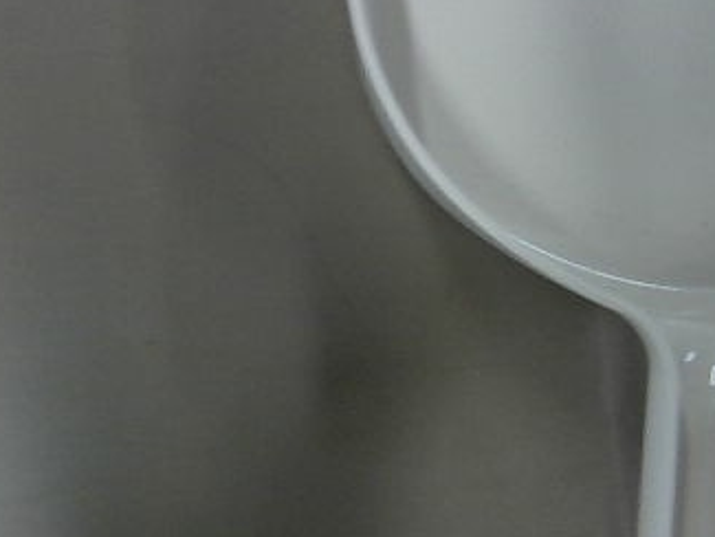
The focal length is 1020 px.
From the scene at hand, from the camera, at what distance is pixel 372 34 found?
313 millimetres

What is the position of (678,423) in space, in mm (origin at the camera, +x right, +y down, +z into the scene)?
(79, 38, 252)

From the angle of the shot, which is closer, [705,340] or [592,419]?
[705,340]

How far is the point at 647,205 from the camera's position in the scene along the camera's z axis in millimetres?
320

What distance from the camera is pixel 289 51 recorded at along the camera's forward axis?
31.2 cm

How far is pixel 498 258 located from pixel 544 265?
0.144ft

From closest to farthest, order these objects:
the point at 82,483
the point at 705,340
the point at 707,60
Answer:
the point at 705,340 → the point at 82,483 → the point at 707,60

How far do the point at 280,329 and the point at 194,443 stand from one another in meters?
0.04

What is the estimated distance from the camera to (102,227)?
30.6cm

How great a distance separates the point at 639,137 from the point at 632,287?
0.05 m

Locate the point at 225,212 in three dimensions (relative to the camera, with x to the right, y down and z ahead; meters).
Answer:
(-0.040, -0.017, 0.309)

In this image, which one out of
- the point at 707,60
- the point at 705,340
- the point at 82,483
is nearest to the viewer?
the point at 705,340

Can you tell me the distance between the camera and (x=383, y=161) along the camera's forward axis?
314mm

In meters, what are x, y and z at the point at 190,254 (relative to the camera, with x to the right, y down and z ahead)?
(-0.051, -0.004, 0.308)

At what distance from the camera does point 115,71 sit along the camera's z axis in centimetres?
30.8

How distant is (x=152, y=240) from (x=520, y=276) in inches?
4.44

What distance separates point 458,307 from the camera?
1.032 feet

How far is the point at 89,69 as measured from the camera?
0.31 m

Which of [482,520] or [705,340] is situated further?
[482,520]

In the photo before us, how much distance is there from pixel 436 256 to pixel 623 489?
93 millimetres

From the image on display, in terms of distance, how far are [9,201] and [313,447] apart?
118 millimetres

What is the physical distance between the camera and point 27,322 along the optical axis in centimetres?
30.3
